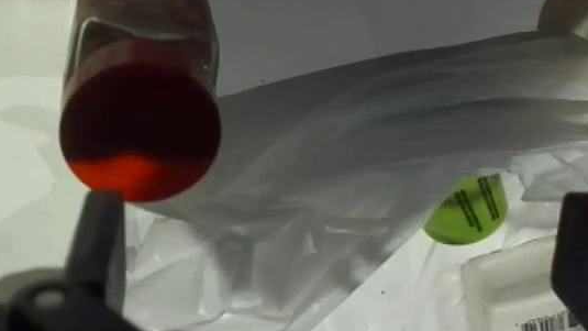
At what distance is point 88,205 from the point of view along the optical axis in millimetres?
146

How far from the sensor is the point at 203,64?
222 mm

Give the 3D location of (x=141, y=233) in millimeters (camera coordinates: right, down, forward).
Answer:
(-57, 25, 296)

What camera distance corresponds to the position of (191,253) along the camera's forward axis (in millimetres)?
283

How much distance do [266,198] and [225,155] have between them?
0.07 m

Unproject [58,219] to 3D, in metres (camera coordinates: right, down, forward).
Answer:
(-0.105, 0.024, 0.352)

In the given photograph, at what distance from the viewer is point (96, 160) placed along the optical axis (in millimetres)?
215

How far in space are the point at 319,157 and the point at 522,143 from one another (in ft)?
0.23

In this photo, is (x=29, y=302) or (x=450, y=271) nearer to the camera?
(x=29, y=302)

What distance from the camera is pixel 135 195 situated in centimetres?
22.2

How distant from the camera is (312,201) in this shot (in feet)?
0.91

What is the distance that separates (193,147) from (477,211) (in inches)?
6.02

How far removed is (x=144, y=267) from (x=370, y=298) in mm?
144

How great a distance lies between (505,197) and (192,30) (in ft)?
0.56

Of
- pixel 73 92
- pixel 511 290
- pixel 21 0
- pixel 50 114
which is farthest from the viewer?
pixel 511 290

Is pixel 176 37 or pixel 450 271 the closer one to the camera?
pixel 176 37

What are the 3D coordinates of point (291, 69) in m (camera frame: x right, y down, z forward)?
(-0.001, -0.040, 0.333)

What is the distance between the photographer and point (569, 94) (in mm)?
313

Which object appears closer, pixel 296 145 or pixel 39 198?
pixel 296 145

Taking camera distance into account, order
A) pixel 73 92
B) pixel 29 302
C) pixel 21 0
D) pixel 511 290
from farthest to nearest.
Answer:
pixel 511 290 > pixel 21 0 > pixel 73 92 > pixel 29 302

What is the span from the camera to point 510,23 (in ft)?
1.11

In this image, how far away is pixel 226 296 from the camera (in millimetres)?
284

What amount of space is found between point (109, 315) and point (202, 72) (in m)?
0.12
